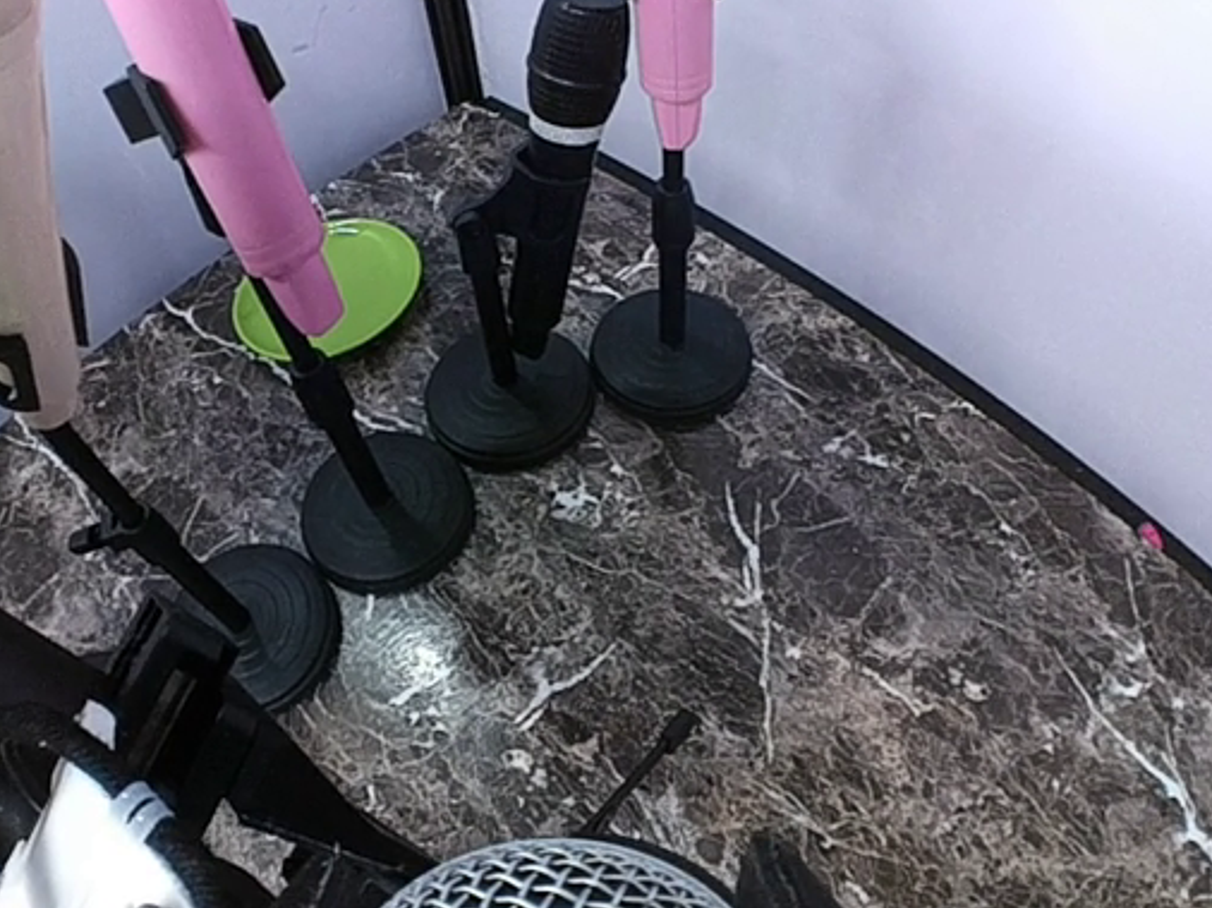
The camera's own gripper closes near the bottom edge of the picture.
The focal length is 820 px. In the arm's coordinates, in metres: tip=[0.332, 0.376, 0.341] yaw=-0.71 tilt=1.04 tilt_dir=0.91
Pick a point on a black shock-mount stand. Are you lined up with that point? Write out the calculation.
Black shock-mount stand: pixel (389, 506)
Going straight down, the gripper lands at: (548, 890)
Error right in the image ≈ -0.120 m
Error up in the image ≈ 0.245 m
Image right, in the arm's axes = (cos(yaw), sin(yaw)) = (cos(-0.71), sin(-0.71)) = (0.758, -0.652)
Image up, in the arm's axes = (-sin(yaw), cos(yaw)) = (0.652, 0.758)
Move = error right · image right + error up · image up = -0.120 · (0.758, -0.652) + 0.245 · (0.652, 0.758) = (0.069, 0.264) m
Goal = tip + move = (0.332, 0.376) + (0.069, 0.264) = (0.401, 0.640) m
Distance to move = √(0.069² + 0.264²) = 0.273 m
Lined up (within 0.02 m)? 0.273 ≥ 0.02, so no
